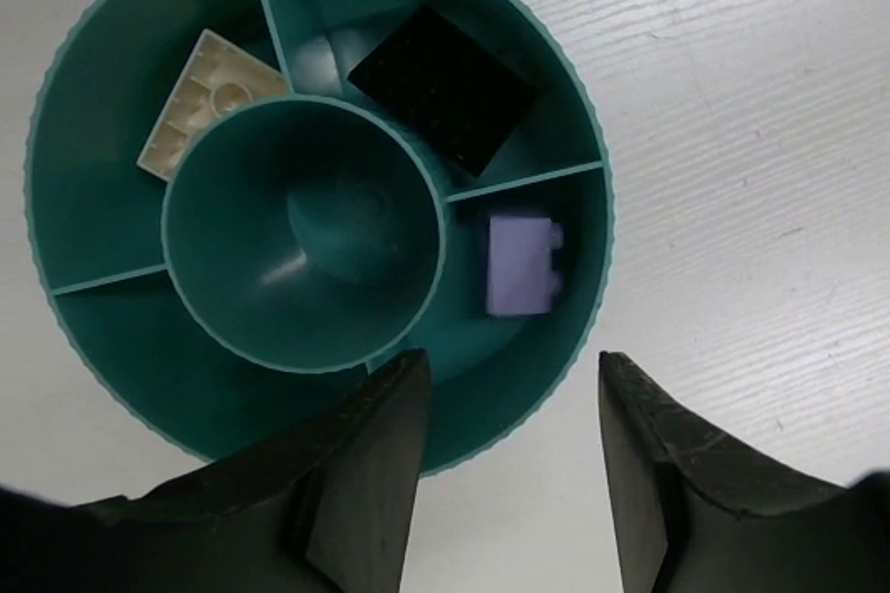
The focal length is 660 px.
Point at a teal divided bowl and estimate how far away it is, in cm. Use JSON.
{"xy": [308, 248], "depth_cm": 23.7}
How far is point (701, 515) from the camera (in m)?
0.060
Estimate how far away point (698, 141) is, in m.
0.265
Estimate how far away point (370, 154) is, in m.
0.228
